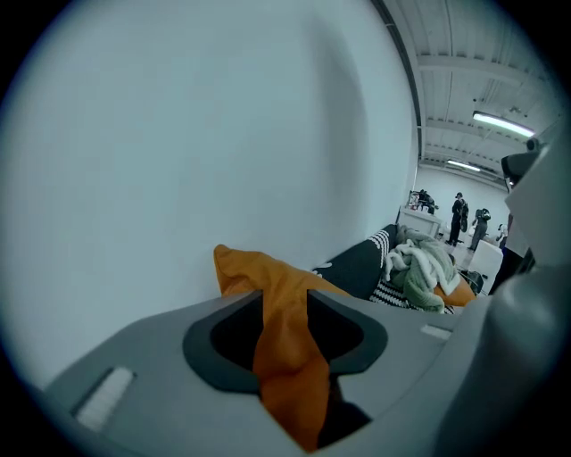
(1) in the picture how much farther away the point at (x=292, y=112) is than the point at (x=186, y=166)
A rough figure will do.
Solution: Approx. 6 cm.
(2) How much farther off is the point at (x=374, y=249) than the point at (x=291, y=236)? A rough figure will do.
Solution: Approx. 27 cm.
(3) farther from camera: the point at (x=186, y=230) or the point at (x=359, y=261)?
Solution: The point at (x=359, y=261).
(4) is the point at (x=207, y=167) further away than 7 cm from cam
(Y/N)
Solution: Y.
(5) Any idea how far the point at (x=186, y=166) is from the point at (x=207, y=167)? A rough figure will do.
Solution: Approx. 2 cm.
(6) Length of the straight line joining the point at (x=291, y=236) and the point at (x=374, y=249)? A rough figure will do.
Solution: Approx. 47 cm.
